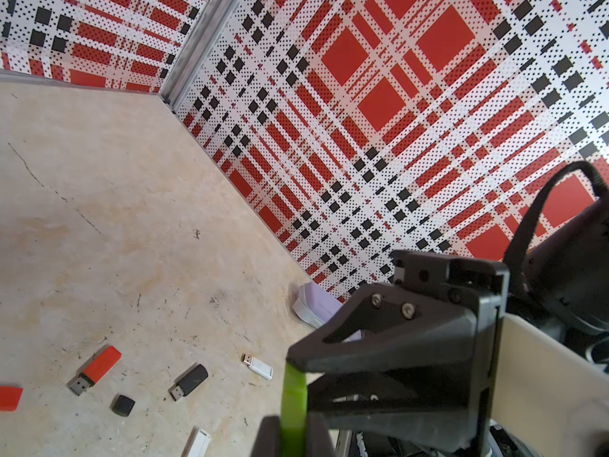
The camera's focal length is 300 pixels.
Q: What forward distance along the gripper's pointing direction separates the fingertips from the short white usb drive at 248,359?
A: 279 millimeters.
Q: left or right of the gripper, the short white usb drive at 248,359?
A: Left.
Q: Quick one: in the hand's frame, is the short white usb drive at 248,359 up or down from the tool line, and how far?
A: Down: 241 millimeters.
